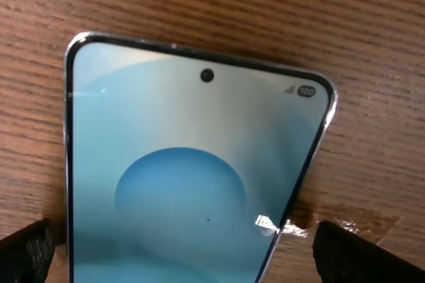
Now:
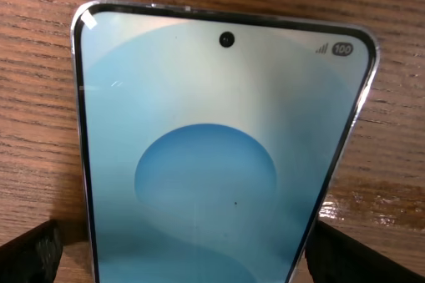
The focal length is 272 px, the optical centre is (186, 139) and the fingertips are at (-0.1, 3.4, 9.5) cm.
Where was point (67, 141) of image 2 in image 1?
[51, 154]
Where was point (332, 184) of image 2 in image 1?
[295, 206]
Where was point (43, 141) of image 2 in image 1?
[27, 153]
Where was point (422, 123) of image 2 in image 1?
[373, 155]
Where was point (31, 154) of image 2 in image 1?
[14, 164]
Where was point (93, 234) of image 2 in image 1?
[70, 241]
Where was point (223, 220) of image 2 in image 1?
[195, 235]
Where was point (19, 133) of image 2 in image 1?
[4, 144]
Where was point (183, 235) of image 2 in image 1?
[158, 248]
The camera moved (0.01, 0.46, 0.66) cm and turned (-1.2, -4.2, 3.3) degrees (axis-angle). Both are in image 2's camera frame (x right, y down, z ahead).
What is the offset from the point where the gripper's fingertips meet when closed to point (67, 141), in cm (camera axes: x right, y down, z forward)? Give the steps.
In image 1: (51, 154)
Lens distortion: small
Without the rotation = (51, 154) rotated by (1.2, 4.2, -3.3) degrees = (76, 155)
Shift in y = 155 - 141 = 14 px
Pixels from centre = 155 - 139 = 16 px
Depth = (focal length * move down - pixels from centre * move ahead) / shift = (272 * 0.46 - 16 * 0.66) / 14 = (125.12 - 10.56) / 14 = 114.56 / 14 = 8.2 cm
Right of the camera = (x - centre x) * depth / focal length = (67 - 186) * 8.2 / 272 = -3.6 cm
Down from the camera = (y - centre y) * depth / focal length = (141 - 139) * 8.2 / 272 = 0.1 cm
From the fingertips = (right, down, depth) - fingertips = (-3.6, 0.1, 8.2) - (-0.1, 3.4, 9.5) = (-3.5, -3.3, -1.3) cm
Would the fingertips close on that exact spot? no
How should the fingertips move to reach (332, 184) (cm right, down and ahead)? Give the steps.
In image 1: (295, 206)
Lens distortion: small
Without the rotation = (295, 206) rotated by (1.2, 4.2, -3.3) degrees = (322, 195)
Shift in y = 195 - 184 = 11 px
Pixels from centre = 195 - 139 = 56 px
Depth = (focal length * move down - pixels from centre * move ahead) / shift = (272 * 0.46 - 56 * 0.66) / 11 = (125.12 - 36.96) / 11 = 88.16 / 11 = 8.0 cm
Right of the camera = (x - centre x) * depth / focal length = (332 - 186) * 8.0 / 272 = 4.3 cm
Down from the camera = (y - centre y) * depth / focal length = (184 - 139) * 8.0 / 272 = 1.3 cm
From the fingertips = (right, down, depth) - fingertips = (4.3, 1.3, 8.0) - (-0.1, 3.4, 9.5) = (4.4, -2.1, -1.5) cm
Would the fingertips close on that exact spot? no
